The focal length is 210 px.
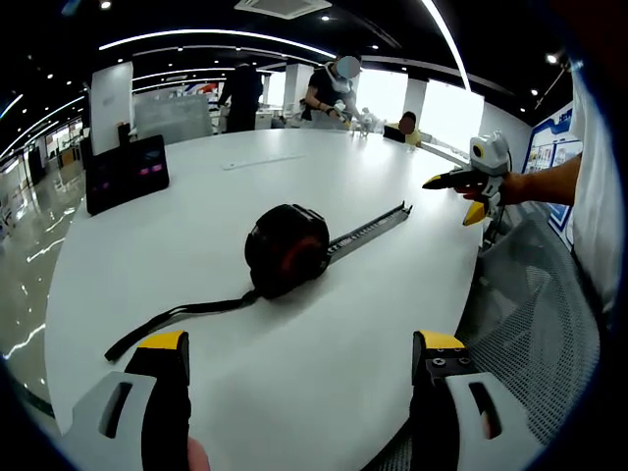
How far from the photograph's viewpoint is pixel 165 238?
10.53 inches

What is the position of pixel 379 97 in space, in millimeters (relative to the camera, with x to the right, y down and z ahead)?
(1887, -3766, 4379)

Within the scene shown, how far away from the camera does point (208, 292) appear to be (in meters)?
0.206

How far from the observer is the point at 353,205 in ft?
1.356

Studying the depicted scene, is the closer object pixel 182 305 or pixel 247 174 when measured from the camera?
pixel 182 305

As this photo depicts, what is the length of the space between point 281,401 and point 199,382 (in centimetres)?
7.2

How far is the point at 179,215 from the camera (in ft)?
1.050

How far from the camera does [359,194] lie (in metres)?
0.464

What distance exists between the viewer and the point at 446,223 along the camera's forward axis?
1.372ft

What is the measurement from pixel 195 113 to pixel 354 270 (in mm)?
1282

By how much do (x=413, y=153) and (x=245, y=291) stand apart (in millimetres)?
1483

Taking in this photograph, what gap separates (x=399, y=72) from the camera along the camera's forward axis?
143.41 inches

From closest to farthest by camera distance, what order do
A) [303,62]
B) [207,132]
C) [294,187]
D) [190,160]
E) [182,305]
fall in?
[182,305] < [294,187] < [190,160] < [207,132] < [303,62]

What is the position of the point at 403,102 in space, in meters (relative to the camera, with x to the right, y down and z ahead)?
(2.410, -3.446, 4.020)

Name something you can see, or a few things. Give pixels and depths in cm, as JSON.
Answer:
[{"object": "case", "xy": [287, 248], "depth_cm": 17.3}]

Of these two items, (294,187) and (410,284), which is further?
(294,187)

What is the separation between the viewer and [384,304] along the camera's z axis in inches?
8.72

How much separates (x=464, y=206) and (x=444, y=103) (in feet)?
16.113
